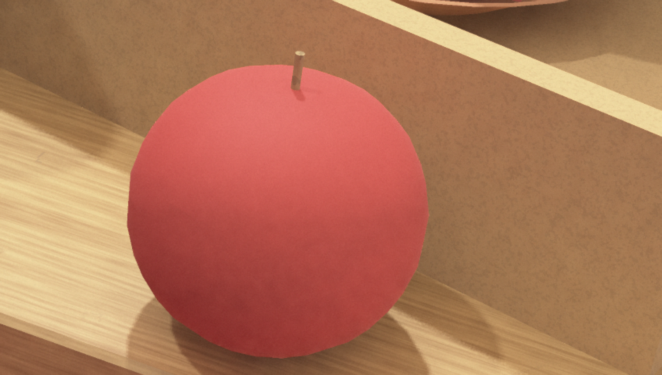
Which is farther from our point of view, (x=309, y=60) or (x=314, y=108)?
(x=309, y=60)

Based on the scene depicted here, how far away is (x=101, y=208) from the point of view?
48.6cm

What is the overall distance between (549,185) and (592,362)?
0.054 m

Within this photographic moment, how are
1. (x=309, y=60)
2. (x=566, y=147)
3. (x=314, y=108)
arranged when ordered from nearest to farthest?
(x=314, y=108)
(x=566, y=147)
(x=309, y=60)

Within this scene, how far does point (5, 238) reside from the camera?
465mm

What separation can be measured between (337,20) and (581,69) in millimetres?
178

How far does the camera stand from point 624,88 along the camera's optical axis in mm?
602

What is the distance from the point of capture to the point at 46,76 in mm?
543

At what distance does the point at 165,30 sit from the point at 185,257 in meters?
0.128

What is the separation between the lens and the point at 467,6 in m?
0.593

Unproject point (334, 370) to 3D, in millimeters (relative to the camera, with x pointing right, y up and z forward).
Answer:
(1, -51, 433)

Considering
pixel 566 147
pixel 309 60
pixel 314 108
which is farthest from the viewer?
pixel 309 60

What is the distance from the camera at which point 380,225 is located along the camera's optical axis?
398 mm

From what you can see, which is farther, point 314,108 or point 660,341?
point 660,341

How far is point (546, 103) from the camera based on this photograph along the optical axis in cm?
43.2

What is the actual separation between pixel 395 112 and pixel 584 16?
217 millimetres

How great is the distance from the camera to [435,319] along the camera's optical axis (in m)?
0.460

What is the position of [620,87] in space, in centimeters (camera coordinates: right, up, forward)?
(11.1, 3.9, 60.3)

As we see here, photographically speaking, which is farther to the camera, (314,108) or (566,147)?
(566,147)

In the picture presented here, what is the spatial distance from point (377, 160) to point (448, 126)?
5.8 cm

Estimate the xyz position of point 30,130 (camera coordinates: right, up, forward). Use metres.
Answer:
(-0.100, 0.019, 0.520)

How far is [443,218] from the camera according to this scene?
18.39 inches
